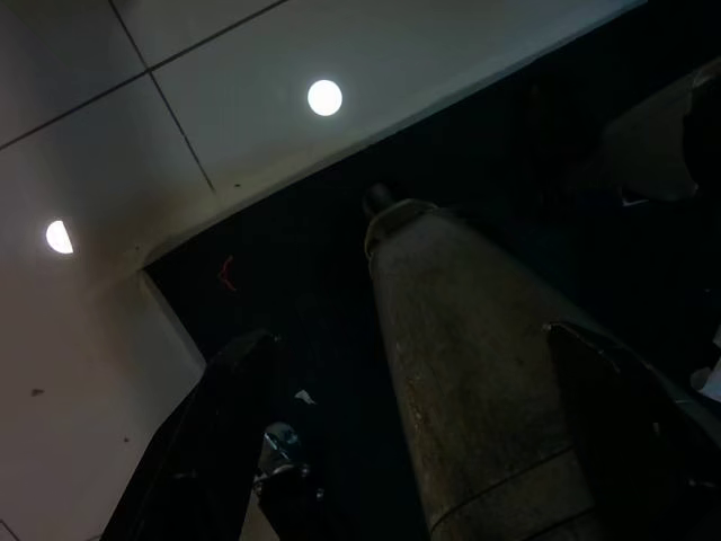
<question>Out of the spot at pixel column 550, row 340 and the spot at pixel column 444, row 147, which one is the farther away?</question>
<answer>The spot at pixel column 444, row 147</answer>
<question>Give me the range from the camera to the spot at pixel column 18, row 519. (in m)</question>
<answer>0.791 meters</answer>
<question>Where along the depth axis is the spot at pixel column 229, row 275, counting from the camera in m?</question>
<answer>0.685 meters</answer>
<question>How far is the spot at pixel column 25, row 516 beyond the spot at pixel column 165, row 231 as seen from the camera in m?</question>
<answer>0.121 meters</answer>
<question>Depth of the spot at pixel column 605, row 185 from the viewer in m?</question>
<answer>0.490 meters</answer>
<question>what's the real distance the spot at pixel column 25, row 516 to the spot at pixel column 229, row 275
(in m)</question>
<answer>0.577 meters</answer>
